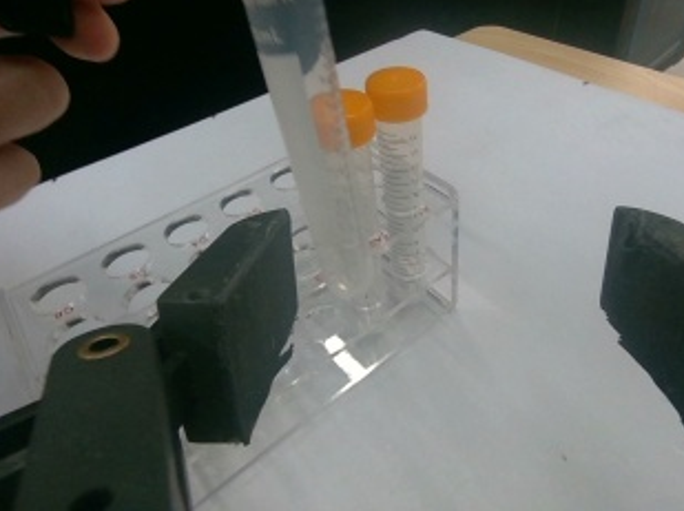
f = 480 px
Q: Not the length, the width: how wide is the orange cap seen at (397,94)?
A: approx. 2 centimeters
